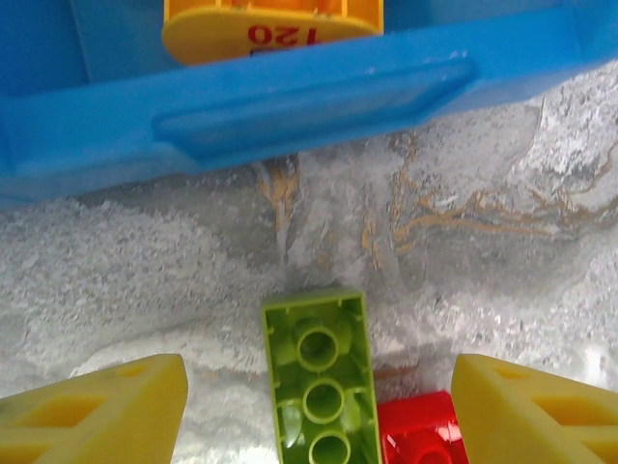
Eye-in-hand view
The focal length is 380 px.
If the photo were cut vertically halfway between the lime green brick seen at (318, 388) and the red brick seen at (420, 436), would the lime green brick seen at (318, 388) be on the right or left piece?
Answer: Left
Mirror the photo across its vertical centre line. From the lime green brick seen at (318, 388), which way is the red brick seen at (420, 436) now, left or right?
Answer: Left
